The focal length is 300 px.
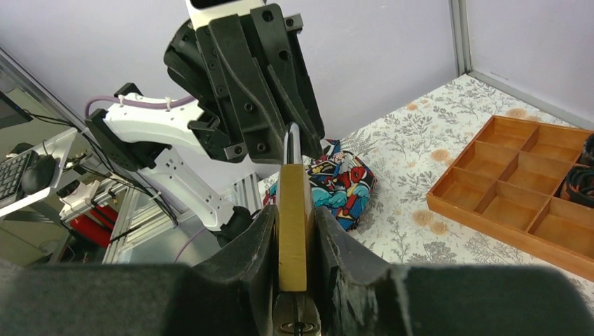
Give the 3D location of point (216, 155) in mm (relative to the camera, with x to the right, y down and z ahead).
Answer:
(-103, -20, 372)

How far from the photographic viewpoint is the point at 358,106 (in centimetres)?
93.0

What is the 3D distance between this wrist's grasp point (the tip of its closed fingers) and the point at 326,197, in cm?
52.2

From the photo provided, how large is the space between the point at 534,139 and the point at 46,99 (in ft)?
3.57

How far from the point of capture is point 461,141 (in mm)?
713

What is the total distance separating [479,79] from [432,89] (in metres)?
0.14

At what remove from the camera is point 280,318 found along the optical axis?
9.6cm

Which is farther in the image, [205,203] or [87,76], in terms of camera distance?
[87,76]

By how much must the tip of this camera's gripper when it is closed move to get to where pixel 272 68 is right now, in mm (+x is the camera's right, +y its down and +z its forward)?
(-16, -83, 41)

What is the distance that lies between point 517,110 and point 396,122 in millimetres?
285

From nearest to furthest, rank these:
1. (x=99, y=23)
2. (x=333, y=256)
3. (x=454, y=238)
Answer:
(x=333, y=256) < (x=454, y=238) < (x=99, y=23)

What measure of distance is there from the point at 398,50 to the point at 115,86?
0.76 m

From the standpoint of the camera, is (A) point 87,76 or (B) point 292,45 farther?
(A) point 87,76

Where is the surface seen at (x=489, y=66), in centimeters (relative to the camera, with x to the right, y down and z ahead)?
(52.0, -29.0, 82.4)

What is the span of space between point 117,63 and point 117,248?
0.63 meters

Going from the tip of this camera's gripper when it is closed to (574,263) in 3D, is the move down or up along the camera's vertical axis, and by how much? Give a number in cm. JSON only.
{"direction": "down", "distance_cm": 11.4}

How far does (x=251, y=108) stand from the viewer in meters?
0.21

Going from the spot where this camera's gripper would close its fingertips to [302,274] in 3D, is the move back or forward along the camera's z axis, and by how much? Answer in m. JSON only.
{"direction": "back", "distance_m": 0.057}

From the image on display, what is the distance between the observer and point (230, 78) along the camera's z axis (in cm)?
20.8

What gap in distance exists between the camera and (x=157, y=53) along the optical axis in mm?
720

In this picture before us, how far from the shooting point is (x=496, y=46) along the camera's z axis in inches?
29.90

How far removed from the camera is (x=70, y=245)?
8.636ft

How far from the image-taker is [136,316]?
0.102 ft

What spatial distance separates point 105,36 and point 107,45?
0.02 metres

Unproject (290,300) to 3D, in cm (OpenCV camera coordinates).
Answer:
(-0.3, 4.0, 9.3)

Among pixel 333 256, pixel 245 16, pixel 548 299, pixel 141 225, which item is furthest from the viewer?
pixel 141 225

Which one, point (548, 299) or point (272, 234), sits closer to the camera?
point (548, 299)
